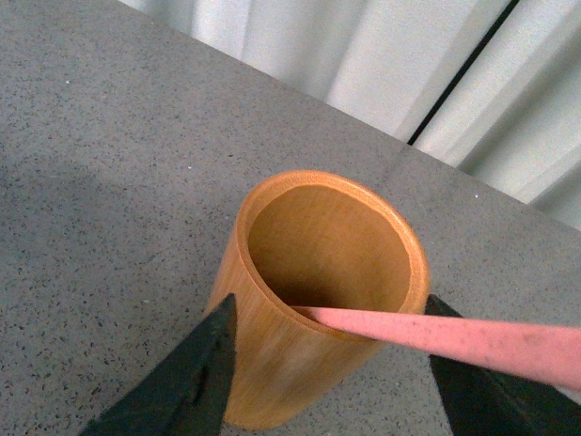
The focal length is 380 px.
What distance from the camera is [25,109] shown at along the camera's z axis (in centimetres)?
30.9

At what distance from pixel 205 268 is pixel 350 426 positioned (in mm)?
139

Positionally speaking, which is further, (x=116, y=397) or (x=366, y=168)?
(x=366, y=168)

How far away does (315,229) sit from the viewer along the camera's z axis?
184 millimetres

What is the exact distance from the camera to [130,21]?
0.459 meters

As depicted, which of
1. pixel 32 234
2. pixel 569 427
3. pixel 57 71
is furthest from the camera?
pixel 57 71

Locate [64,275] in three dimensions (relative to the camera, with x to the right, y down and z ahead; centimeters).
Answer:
(-13.9, 3.6, 23.0)

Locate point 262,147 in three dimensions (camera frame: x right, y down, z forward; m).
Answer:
(-0.028, -0.070, 0.378)

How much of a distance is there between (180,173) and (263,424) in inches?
8.19

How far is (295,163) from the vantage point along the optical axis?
378 mm

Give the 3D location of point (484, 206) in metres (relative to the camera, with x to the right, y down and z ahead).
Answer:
(0.233, -0.014, 0.445)

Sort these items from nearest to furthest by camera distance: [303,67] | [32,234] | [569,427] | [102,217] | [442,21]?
[569,427] → [32,234] → [102,217] → [442,21] → [303,67]

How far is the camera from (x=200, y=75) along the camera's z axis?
0.427 m

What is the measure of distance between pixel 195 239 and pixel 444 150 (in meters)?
0.345

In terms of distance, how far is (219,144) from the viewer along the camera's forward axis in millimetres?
359

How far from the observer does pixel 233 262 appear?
0.127 meters

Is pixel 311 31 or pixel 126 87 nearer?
pixel 126 87

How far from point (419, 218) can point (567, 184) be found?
258 mm

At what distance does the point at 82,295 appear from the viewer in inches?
8.89

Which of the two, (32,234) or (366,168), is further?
(366,168)

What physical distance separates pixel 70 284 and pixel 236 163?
0.174 m

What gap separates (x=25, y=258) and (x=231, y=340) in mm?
202

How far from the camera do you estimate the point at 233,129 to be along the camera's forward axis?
1.253 feet
